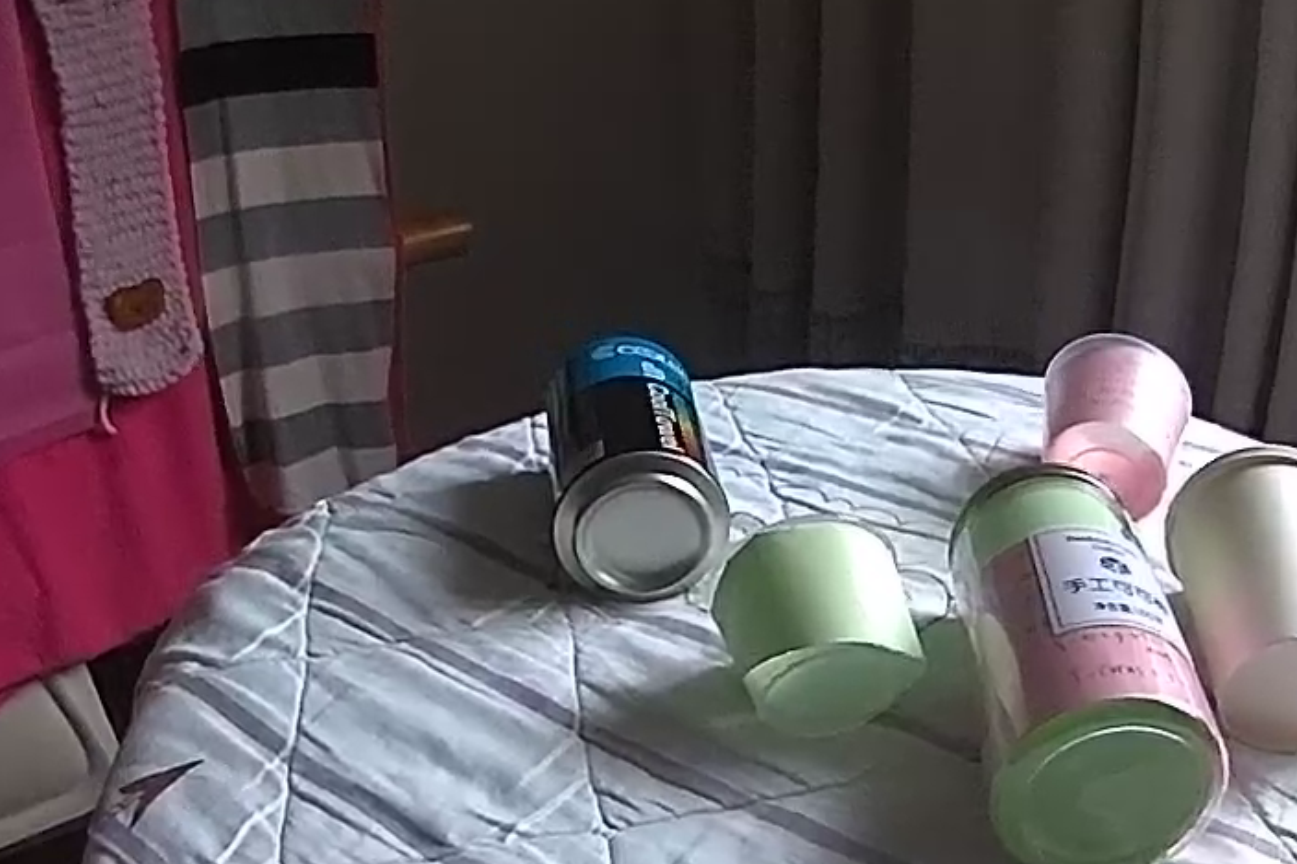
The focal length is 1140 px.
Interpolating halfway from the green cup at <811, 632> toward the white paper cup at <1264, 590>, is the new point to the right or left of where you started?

Right.

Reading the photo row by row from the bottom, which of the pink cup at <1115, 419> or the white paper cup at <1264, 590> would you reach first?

The white paper cup.

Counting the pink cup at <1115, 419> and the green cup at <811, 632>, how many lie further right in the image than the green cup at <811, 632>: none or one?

One.

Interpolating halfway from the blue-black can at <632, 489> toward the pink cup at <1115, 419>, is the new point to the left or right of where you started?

Right.

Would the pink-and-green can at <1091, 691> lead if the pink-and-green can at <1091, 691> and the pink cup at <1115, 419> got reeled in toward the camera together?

Yes.

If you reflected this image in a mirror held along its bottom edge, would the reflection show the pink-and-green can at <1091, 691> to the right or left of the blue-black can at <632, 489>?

Right.

